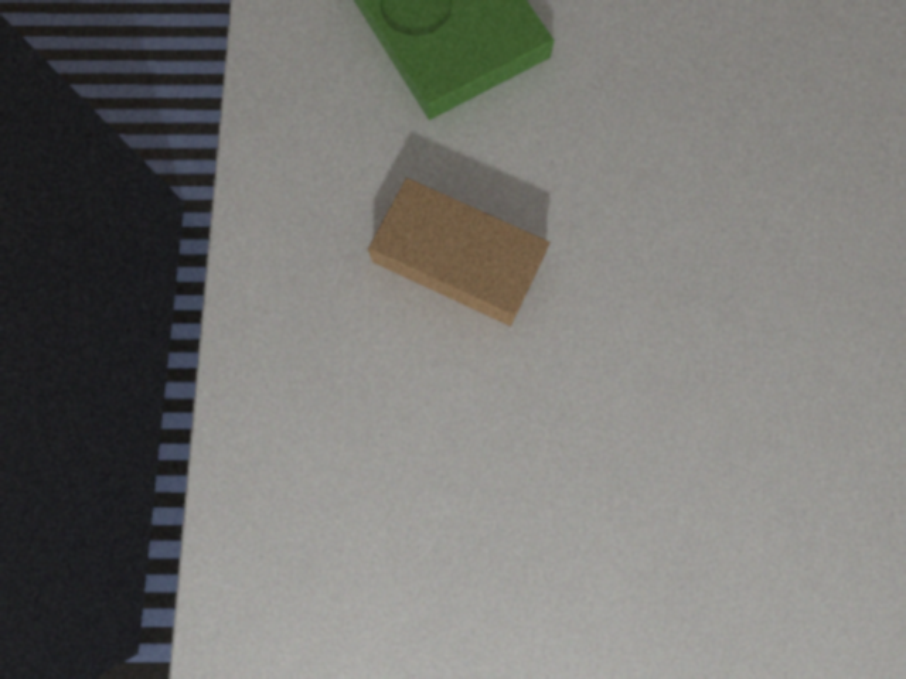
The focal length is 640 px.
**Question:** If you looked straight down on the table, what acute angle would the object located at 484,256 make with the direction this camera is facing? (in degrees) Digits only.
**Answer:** 64

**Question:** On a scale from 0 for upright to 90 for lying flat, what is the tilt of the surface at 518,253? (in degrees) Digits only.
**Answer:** 90

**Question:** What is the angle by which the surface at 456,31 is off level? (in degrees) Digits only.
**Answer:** 0

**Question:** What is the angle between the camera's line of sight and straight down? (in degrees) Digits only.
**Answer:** 12

